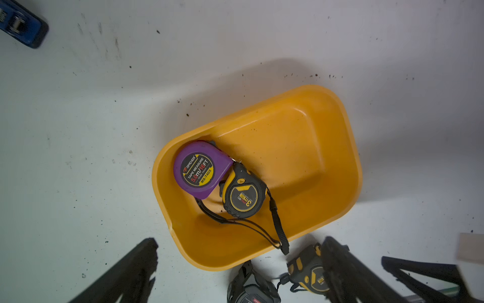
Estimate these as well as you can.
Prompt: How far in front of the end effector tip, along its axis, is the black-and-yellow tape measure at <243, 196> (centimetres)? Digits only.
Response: 11.8

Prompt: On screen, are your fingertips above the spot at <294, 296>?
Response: Yes.

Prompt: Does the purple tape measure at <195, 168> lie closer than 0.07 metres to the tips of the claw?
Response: No.

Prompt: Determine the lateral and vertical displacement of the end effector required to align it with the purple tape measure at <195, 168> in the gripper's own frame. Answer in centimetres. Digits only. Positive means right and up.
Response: -5.6, -3.3

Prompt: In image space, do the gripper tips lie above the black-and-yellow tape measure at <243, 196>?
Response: No.

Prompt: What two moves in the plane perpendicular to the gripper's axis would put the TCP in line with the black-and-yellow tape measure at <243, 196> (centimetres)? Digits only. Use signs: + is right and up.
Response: 0.7, -7.0

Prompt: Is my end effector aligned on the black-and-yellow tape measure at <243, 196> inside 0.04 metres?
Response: No.

